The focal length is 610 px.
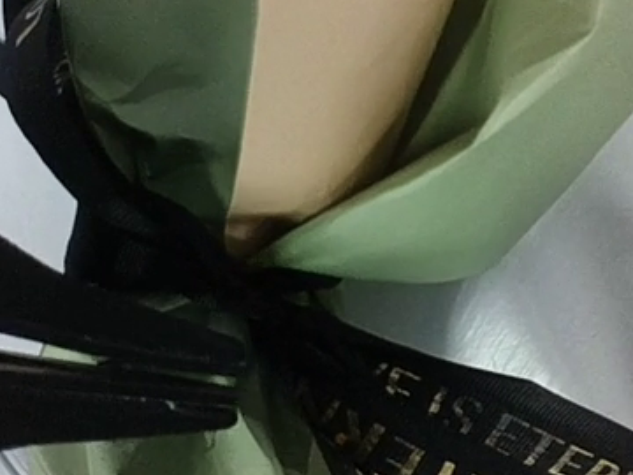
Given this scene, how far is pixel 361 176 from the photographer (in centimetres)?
9.6

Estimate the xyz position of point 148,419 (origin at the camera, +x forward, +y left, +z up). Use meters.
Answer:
(0.087, 0.025, -0.027)

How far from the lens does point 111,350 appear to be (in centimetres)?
8.4

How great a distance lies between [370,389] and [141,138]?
0.064 metres

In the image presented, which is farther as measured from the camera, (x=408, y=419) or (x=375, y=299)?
(x=375, y=299)

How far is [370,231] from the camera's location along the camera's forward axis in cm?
9.4

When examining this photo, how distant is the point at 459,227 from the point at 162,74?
0.060 metres

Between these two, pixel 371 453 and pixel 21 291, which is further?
pixel 371 453

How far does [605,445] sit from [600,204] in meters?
0.055

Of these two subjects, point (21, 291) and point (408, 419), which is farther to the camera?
point (408, 419)

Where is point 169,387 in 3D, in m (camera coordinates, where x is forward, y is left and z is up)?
(0.090, 0.023, -0.023)

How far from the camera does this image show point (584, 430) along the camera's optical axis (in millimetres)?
116

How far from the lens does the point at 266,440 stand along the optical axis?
110mm

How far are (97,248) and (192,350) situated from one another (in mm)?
41

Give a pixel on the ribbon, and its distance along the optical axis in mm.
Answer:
(500, 468), 102 mm

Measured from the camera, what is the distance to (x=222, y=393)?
0.095 meters

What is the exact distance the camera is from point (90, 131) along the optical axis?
10.9 cm

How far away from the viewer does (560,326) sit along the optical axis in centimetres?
13.9
